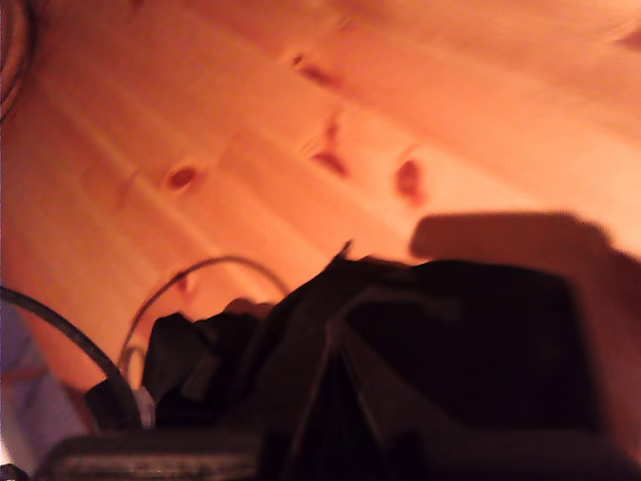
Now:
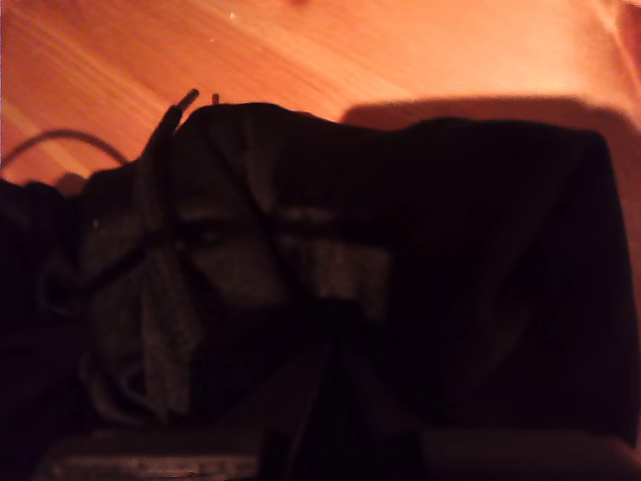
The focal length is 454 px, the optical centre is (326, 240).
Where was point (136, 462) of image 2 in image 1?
on the gripper
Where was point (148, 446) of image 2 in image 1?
on the gripper
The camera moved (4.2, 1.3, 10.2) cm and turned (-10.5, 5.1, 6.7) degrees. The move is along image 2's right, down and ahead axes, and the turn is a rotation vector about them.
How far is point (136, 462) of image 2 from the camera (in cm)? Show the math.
Same point in image 1: it moves with the camera, so can't triangulate
Depth by eye: about 5.3 cm
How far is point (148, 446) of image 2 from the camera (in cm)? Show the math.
Same point in image 1: it moves with the camera, so can't triangulate
Depth by eye: about 5.5 cm
